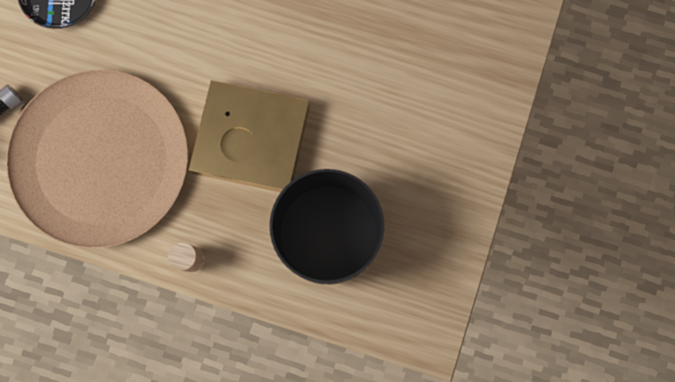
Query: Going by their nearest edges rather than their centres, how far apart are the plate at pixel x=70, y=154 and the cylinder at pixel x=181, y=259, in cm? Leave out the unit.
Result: 4.0
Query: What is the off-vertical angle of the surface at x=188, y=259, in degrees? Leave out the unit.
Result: 90
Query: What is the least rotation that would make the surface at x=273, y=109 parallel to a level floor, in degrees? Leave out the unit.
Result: 0
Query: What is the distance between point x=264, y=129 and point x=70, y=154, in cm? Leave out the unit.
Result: 23.4
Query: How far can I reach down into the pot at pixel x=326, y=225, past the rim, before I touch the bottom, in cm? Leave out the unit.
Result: 10.0
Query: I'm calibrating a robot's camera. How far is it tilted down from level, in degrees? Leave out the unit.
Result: 82
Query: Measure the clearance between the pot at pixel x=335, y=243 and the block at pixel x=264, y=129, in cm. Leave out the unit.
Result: 0.6
